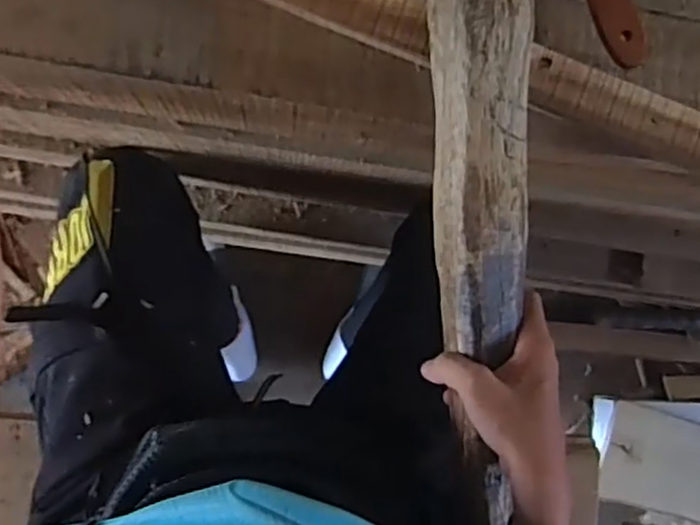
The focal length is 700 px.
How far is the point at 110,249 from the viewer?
0.575m

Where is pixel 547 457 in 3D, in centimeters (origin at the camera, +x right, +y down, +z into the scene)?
(11.4, 11.2, 39.0)

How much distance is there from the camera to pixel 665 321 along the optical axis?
98.9 cm

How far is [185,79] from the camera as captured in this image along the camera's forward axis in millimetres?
455

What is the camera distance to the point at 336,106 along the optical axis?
46.0 centimetres

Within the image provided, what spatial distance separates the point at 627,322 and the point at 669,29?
0.595m

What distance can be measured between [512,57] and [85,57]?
10.19 inches

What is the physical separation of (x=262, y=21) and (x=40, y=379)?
309mm

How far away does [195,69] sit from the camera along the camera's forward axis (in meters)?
0.455

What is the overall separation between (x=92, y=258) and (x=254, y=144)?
15.3cm

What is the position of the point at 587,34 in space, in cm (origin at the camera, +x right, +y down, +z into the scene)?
(16.2, -15.4, 46.9)

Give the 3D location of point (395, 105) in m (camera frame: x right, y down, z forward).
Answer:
(0.032, -0.102, 0.463)

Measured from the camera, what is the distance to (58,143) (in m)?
0.695

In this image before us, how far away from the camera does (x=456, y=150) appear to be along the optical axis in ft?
1.358

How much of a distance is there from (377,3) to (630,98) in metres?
0.175

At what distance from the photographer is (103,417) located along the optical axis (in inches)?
19.88

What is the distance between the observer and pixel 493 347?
0.419 m

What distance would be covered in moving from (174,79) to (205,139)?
0.425 ft
